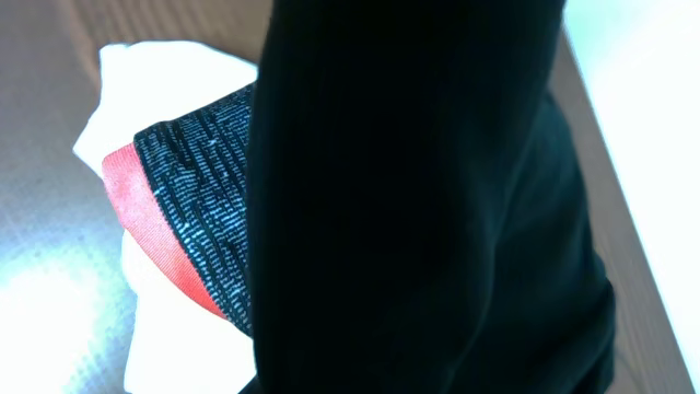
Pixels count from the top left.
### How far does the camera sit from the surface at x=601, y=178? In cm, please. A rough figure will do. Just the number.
33

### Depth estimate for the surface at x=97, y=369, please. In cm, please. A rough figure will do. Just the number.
20

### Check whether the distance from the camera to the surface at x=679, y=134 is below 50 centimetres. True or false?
True.

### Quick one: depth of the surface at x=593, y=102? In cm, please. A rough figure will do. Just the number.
32

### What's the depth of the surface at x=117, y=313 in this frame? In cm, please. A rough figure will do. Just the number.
20

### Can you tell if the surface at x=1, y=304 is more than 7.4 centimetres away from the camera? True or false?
True.

